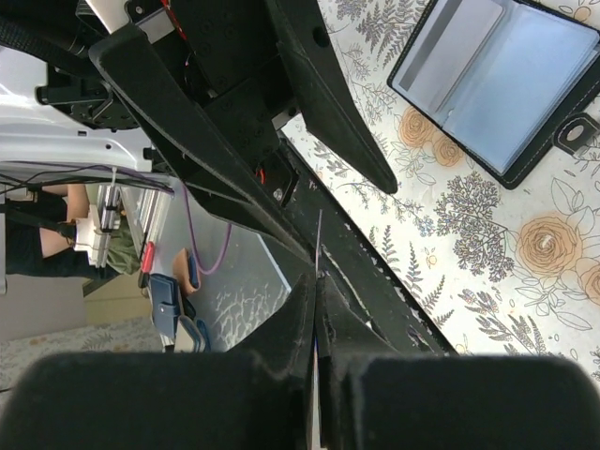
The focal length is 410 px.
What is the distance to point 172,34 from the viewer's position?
0.597 feet

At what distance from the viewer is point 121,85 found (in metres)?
0.161

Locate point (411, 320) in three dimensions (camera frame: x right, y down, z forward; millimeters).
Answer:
(96, 82, 343)

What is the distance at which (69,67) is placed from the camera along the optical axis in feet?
0.849

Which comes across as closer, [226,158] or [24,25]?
[226,158]

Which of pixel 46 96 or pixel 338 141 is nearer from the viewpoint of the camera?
pixel 338 141

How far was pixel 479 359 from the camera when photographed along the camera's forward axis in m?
0.032

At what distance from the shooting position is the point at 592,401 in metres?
0.030

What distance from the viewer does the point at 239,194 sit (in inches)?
7.81

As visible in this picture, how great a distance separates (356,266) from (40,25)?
0.986 ft

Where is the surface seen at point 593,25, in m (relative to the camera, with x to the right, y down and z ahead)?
(0.179, -0.122, 0.237)

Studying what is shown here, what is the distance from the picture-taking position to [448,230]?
31.8cm

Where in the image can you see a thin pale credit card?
(319, 235)

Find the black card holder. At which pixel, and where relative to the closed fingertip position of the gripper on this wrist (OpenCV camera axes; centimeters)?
(504, 80), offset (13.6, -12.1, 12.6)

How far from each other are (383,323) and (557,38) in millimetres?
256

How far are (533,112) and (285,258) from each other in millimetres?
316

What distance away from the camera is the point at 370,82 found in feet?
1.282

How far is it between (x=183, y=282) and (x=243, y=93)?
585mm

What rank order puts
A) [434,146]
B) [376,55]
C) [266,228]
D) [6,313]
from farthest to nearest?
[6,313]
[376,55]
[434,146]
[266,228]
